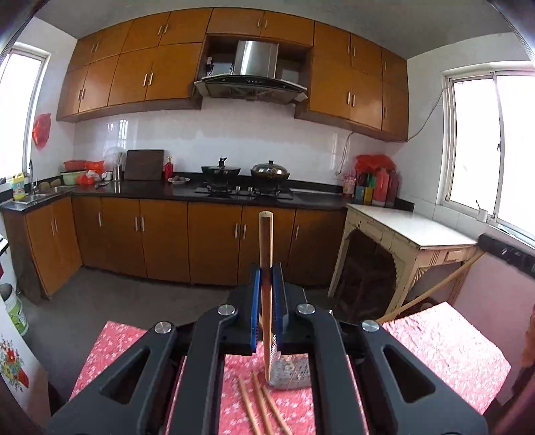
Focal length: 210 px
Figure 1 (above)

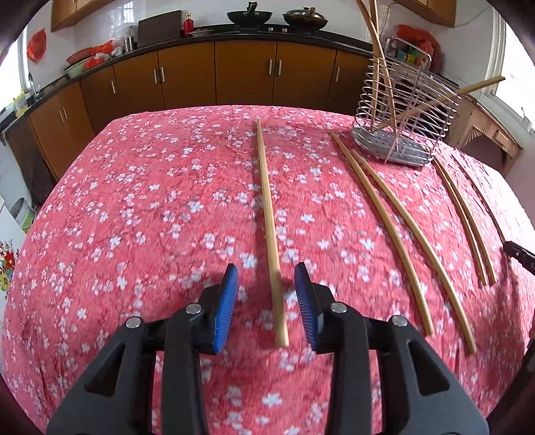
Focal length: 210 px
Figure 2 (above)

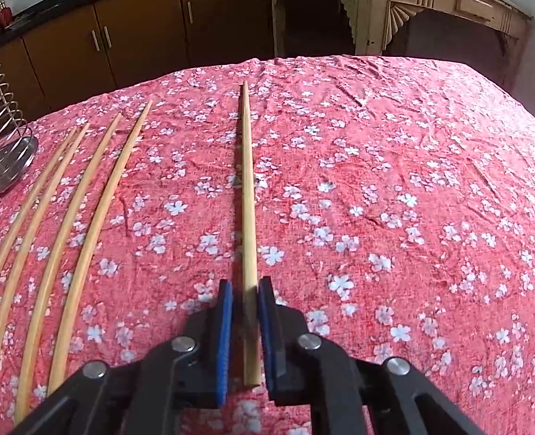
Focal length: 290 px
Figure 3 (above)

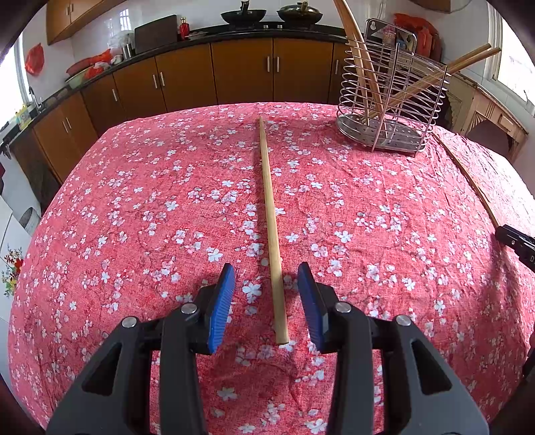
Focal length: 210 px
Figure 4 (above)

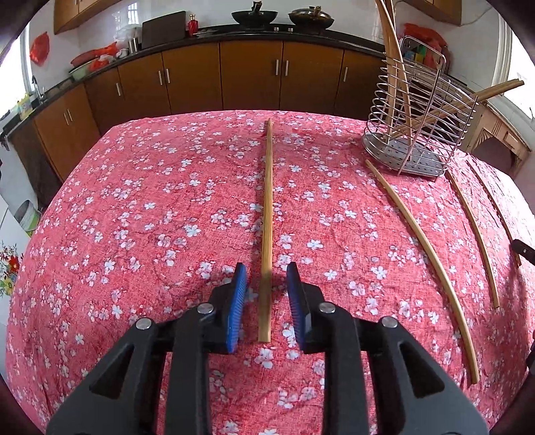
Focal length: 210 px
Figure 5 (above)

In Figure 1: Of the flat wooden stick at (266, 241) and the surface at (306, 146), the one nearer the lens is the flat wooden stick at (266, 241).
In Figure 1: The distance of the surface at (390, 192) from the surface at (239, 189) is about 1.40 m.
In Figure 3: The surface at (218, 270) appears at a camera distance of 0.13 m.
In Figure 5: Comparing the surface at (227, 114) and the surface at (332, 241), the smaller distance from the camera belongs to the surface at (332, 241).
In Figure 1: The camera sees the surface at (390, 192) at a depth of 1.71 m.
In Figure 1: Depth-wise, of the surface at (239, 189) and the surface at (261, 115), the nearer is the surface at (239, 189).
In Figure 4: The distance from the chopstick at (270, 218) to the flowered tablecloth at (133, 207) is 0.13 m.
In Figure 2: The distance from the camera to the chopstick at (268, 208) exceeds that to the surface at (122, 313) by 0.06 m.
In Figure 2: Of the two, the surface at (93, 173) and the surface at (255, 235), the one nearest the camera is the surface at (255, 235).
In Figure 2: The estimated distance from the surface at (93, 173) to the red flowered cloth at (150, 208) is 0.12 m.
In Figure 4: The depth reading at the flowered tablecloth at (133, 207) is 0.16 m.
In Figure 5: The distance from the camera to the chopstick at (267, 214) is 0.15 m.
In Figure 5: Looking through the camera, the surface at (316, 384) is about 0.08 m away.
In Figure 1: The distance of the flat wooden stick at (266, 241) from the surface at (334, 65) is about 1.84 m.
